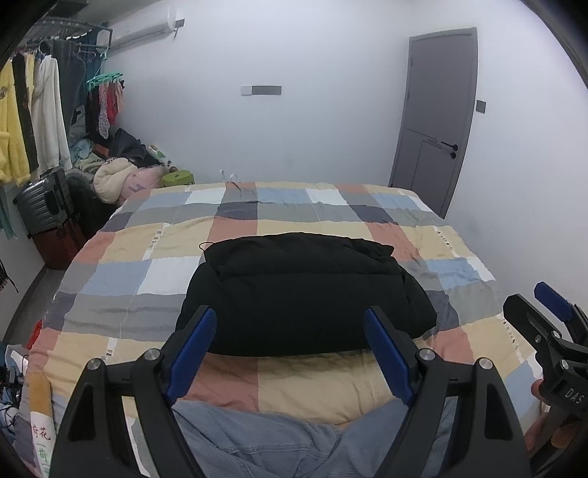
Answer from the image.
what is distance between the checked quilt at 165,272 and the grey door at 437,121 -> 206.1 cm
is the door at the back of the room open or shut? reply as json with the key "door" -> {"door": "shut"}
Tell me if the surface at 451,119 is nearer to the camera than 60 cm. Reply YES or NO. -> NO
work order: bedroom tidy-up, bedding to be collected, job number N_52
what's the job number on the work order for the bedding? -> the job number is N_52.
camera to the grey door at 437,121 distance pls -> 133.9 cm
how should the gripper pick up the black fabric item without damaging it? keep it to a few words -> pinch a loose edge and lift gently
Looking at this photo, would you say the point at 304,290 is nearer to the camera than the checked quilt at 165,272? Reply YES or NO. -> YES
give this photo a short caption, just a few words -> black garment laid on a patchwork-patterned bed
